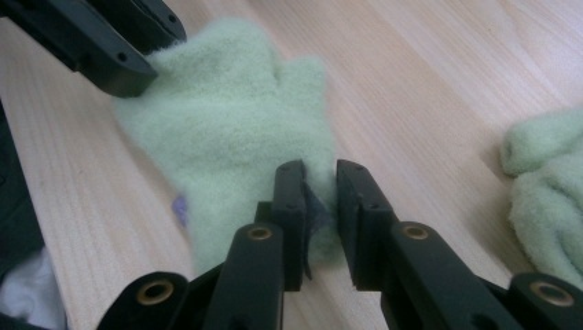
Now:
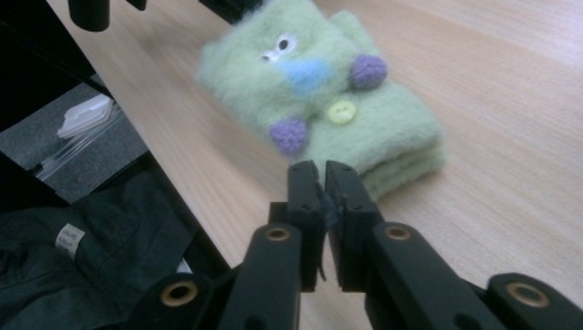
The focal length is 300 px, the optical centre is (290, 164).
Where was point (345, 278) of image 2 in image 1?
on the gripper
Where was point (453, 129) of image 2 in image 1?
hidden
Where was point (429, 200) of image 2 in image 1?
[331, 292]
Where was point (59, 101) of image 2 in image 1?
out of view
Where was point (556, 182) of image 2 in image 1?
hidden
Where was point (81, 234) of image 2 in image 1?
out of view
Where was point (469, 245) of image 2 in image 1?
out of view
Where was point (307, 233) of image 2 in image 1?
on the gripper
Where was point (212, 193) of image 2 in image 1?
[71, 207]
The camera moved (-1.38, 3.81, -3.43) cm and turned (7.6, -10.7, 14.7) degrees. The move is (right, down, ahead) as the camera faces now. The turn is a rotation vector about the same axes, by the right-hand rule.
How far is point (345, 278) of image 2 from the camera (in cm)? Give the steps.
In image 1: it moves with the camera, so can't triangulate
Depth by eye ≈ 7.4 cm
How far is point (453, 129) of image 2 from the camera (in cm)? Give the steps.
In image 1: hidden, so can't triangulate
Depth by eye ≈ 14.6 cm
